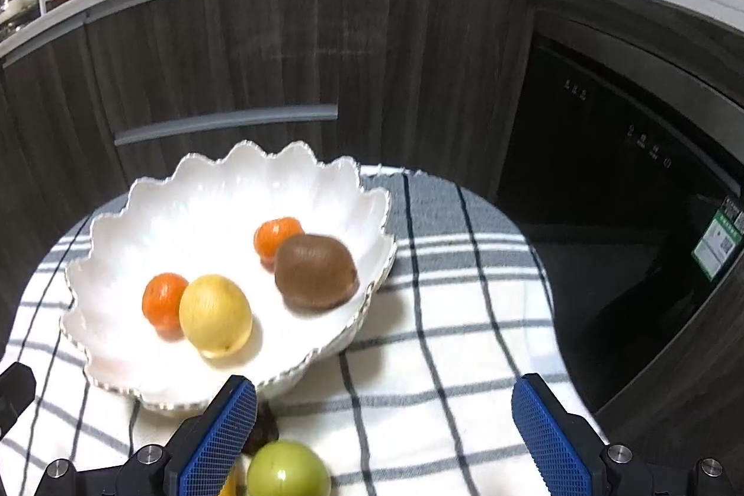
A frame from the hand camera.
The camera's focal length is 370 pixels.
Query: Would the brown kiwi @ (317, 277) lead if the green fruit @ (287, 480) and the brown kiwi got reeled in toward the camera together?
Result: No
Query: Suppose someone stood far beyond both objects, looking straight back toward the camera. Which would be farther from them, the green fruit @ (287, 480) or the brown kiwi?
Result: The green fruit
